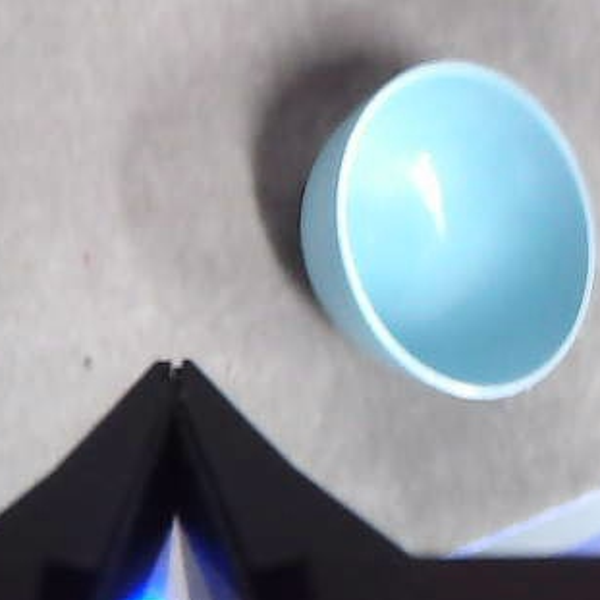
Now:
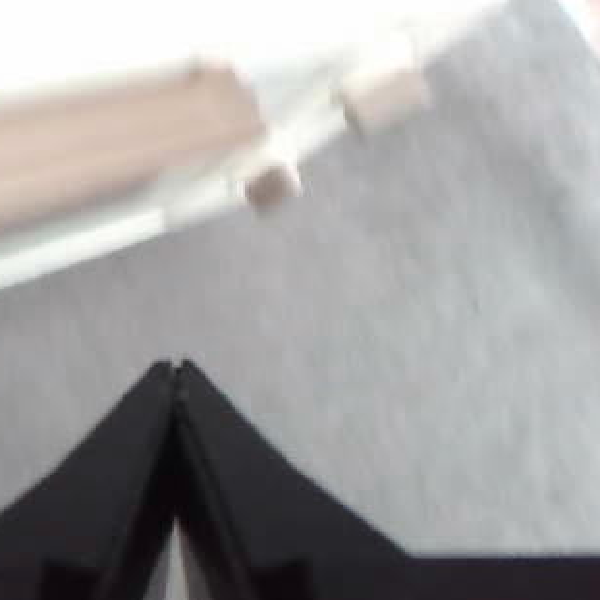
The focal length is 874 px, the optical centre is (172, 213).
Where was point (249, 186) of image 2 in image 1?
out of view
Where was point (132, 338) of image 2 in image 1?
out of view
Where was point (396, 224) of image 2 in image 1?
out of view
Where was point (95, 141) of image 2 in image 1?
out of view
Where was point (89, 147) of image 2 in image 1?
out of view
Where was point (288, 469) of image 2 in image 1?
on the gripper
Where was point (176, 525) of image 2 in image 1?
on the gripper
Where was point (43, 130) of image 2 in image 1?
out of view
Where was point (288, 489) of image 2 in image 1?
on the gripper
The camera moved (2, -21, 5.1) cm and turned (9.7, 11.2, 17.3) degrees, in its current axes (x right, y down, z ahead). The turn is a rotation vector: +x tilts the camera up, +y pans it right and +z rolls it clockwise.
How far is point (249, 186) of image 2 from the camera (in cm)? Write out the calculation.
Same point in image 1: out of view, so can't triangulate
Estimated depth ≈ 40.2 cm
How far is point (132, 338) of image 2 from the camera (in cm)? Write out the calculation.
Same point in image 1: out of view, so can't triangulate
Estimated depth ≈ 42.3 cm
